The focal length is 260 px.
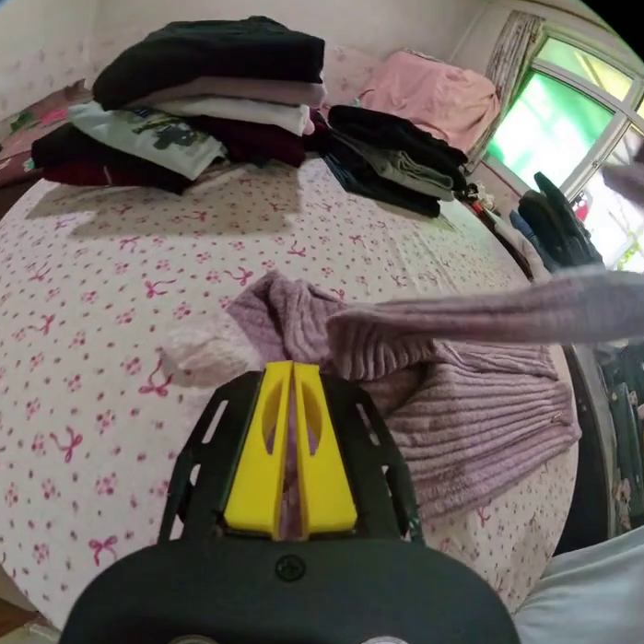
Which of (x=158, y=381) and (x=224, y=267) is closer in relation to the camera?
(x=158, y=381)

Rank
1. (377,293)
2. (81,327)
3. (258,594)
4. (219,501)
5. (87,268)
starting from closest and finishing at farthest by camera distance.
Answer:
(258,594), (219,501), (81,327), (87,268), (377,293)

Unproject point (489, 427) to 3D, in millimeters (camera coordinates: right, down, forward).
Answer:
(188, 106, 237)

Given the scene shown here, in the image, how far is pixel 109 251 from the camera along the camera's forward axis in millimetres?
217

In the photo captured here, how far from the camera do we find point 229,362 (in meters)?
0.170

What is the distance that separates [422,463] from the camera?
18.1 cm

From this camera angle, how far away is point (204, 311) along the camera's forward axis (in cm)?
21.5

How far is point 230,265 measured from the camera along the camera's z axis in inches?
10.12

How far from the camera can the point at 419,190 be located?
19.39 inches

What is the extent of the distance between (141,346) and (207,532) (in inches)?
6.99

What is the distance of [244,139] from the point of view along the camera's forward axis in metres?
0.349

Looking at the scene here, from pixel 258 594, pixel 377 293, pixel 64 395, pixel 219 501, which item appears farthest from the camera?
pixel 377 293

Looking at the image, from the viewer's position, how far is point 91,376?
0.146 meters

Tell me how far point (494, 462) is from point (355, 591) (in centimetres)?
27.7

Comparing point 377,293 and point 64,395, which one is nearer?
point 64,395

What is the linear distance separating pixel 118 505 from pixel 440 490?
254mm

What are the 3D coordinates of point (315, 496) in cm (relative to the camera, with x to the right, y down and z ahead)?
(-0.1, 4.7, 6.0)

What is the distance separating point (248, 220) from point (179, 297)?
0.488 feet

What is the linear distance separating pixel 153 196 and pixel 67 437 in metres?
0.312

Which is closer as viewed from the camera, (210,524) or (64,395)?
(210,524)

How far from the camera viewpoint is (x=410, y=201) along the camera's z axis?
50.7 centimetres

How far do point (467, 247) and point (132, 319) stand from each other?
2.078 ft

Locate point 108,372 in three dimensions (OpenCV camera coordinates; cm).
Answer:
(-16.3, 3.3, 15.3)
